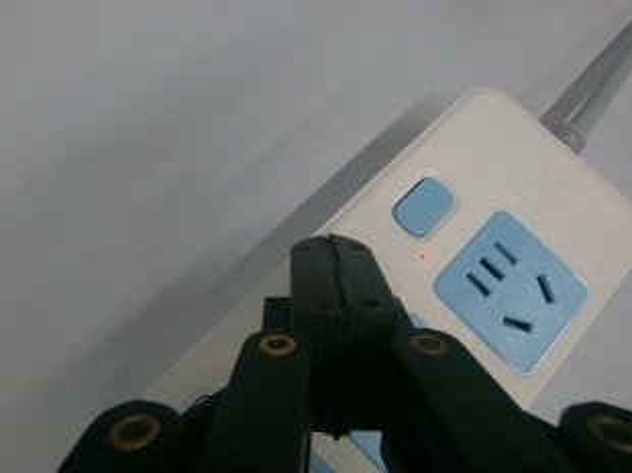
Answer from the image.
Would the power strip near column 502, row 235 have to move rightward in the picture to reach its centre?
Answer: no
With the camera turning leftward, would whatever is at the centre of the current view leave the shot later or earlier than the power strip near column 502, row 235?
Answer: later
